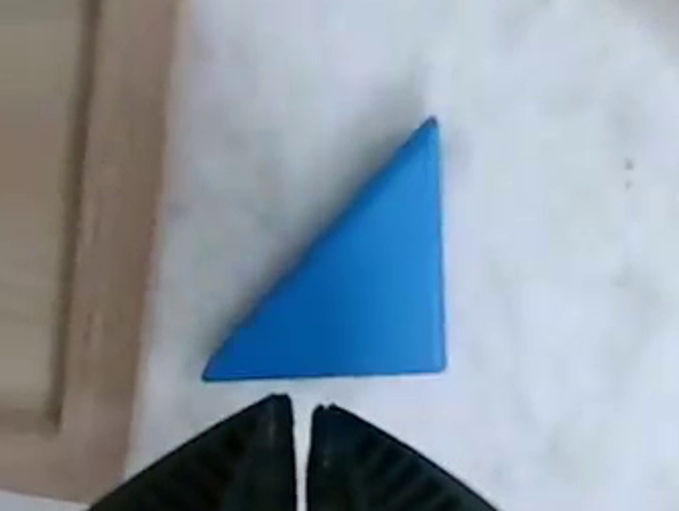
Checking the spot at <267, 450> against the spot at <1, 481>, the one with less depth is the spot at <267, 450>.
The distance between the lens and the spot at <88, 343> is 0.135 metres.
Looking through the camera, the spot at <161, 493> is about 0.105 metres away.
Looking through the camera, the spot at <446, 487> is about 0.107 metres away.
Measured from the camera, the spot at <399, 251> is 0.129 metres away.
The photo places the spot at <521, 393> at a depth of 0.141 metres.
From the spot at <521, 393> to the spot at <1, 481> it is 0.081 metres.
